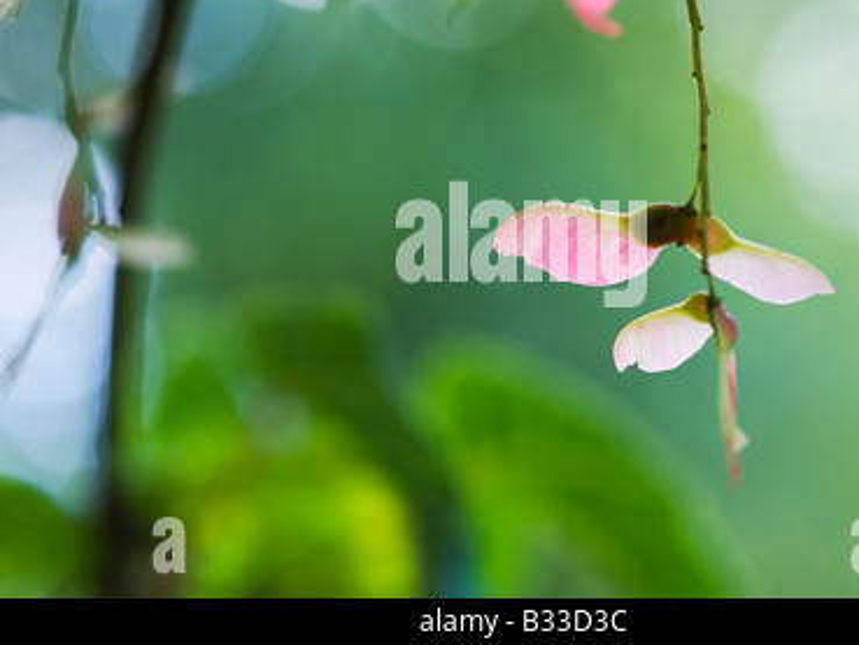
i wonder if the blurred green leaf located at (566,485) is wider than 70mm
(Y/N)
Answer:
N
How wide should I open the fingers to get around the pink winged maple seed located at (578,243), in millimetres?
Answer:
7mm
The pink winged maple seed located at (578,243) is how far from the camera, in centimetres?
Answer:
15.7cm
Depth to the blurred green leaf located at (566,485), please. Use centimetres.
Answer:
29.8cm
